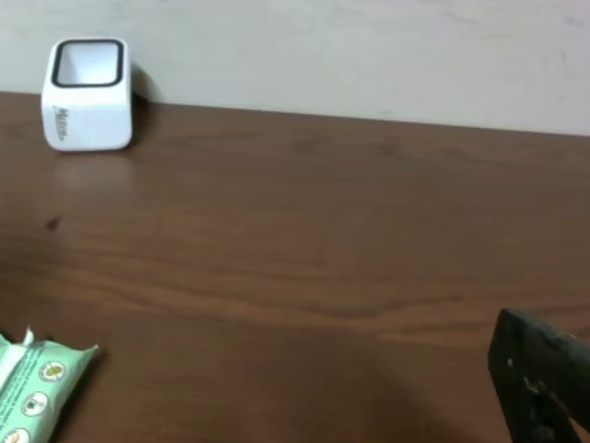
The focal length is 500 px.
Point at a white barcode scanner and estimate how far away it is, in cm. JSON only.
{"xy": [87, 93], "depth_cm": 48.7}
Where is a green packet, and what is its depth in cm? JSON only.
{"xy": [40, 370], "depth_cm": 25.4}
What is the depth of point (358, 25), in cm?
55.5
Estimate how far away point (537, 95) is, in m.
0.57
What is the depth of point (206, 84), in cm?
61.5
